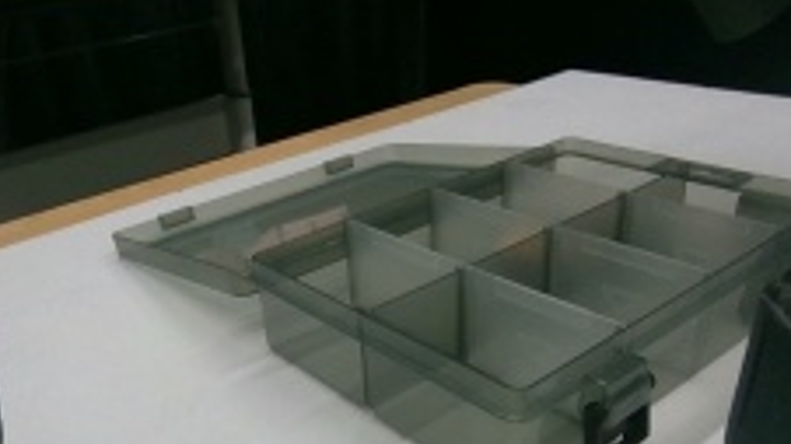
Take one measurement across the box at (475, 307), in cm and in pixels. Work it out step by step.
Actual size ≈ 27.6 cm
Edges: (113, 238), (721, 354)
Size in the image = √((721 − 113)² + (354 − 238)²) = 619 px
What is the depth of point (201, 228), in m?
0.41
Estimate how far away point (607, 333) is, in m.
0.23
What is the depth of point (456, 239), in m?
0.33
